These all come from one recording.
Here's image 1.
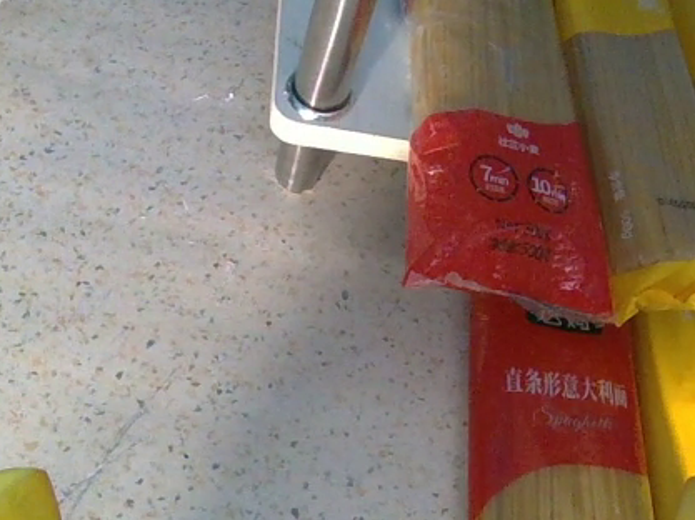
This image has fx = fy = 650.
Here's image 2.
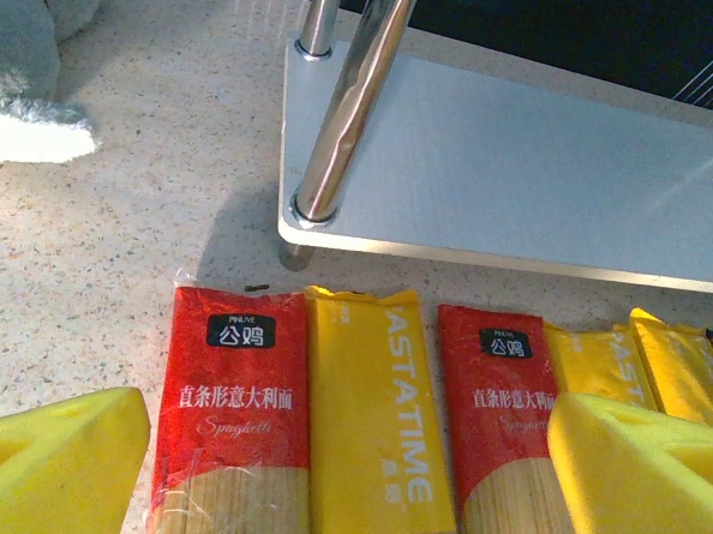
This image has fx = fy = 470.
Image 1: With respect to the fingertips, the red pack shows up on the right side of the frame.
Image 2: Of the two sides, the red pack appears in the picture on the left.
